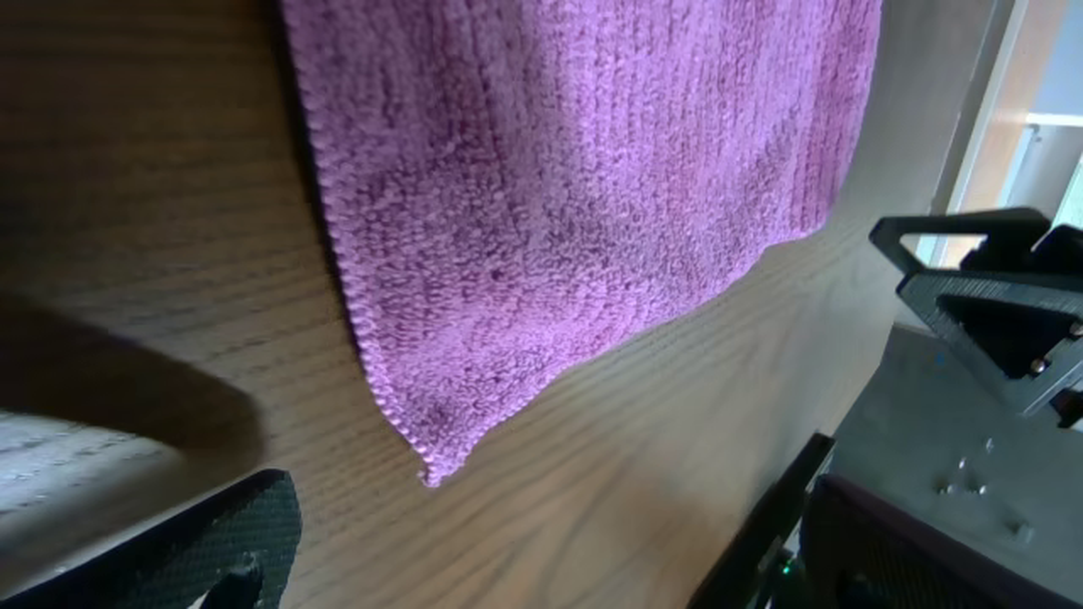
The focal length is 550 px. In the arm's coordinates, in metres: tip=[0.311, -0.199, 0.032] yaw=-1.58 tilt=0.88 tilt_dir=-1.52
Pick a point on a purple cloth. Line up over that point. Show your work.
Purple cloth: pixel (577, 149)
Spot straight below the gripper: (403, 414)
Error right in the image ~ 0.059 m
Error up in the image ~ 0.051 m
Image right, in the arm's axes = (cos(yaw), sin(yaw)) = (cos(-1.58), sin(-1.58)) = (-0.009, -1.000)
Image up, in the arm's axes = (-sin(yaw), cos(yaw)) = (1.000, -0.009)
Move = error right * image right + error up * image up = 0.059 * (-0.009, -1.000) + 0.051 * (1.000, -0.009) = (0.050, -0.059) m
New position = tip + move = (0.311, -0.199) + (0.050, -0.059) = (0.361, -0.258) m
Distance to move = sqrt(0.050**2 + (-0.059)**2) = 0.077 m
Lined up already (within 0.02 m)? 0.077 >= 0.02, so no
